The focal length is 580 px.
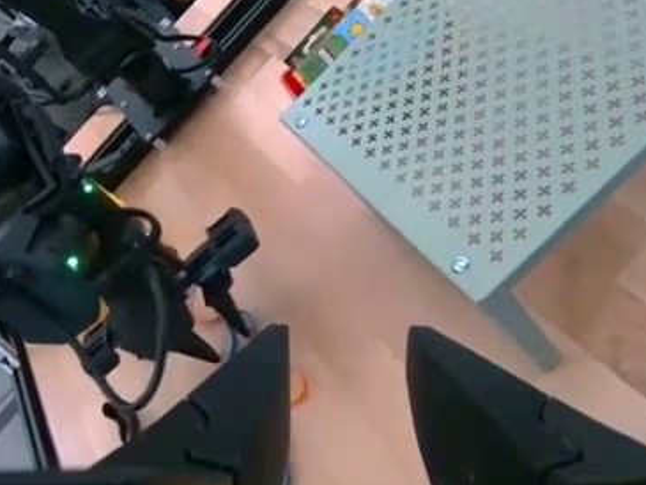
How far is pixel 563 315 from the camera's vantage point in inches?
15.50

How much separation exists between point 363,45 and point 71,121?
2157 millimetres

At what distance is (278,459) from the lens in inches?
3.40

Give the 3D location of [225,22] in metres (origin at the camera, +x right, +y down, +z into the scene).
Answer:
(-0.130, -0.292, 0.760)

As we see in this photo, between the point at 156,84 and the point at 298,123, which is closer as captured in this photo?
the point at 298,123

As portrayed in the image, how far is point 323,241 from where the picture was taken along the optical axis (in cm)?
52.9

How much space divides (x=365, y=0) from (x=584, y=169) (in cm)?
28.5

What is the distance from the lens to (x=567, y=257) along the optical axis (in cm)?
41.0

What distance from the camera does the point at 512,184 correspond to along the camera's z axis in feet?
0.986

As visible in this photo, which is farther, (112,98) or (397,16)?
(112,98)

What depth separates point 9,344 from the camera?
704mm

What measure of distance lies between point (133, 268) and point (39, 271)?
0.079 m

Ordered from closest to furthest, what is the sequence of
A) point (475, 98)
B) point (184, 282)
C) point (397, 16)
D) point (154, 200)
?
1. point (475, 98)
2. point (397, 16)
3. point (184, 282)
4. point (154, 200)

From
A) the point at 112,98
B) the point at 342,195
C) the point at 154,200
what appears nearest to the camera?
the point at 342,195

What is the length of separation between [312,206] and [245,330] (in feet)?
0.443

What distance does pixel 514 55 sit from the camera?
33.8 centimetres

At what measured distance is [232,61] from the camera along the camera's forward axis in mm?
739

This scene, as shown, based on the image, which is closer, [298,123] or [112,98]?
[298,123]

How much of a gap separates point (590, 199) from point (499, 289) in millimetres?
60

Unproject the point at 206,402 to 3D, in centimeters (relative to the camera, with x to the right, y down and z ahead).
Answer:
(-1.5, 2.0, 7.2)

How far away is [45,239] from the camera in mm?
353

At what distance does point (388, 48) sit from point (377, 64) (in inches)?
0.54

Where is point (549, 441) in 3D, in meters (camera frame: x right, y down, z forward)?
(0.025, 0.022, 0.065)
